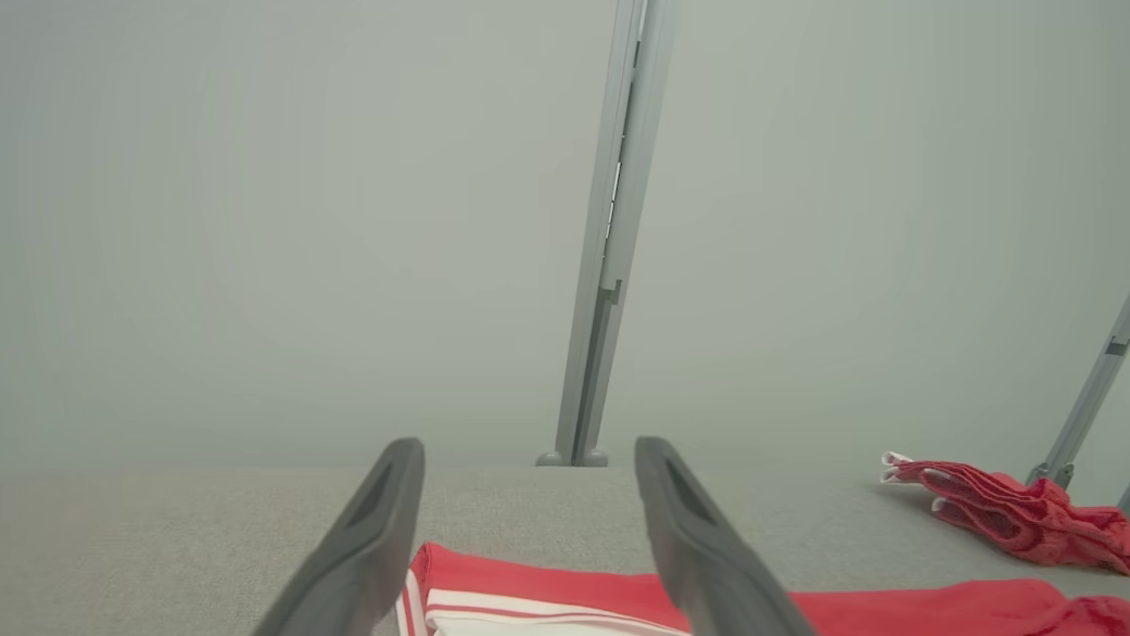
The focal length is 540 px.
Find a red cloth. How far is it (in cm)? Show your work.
Position in the image: (1052, 533)
Edge pixels: (1008, 551), (1030, 486)
Apparent span = sqrt((1030 - 1008)^2 + (551 - 486)^2) = 69 px
Real span ≈ 5.5 cm
Depth = focal length * real span / apparent span = 540 * 5.5 / 69 = 43.0 cm
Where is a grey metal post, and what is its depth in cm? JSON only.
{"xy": [1056, 462], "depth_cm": 92.8}
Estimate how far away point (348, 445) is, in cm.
69.8
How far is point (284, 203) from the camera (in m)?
0.571
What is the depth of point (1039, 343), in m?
0.835
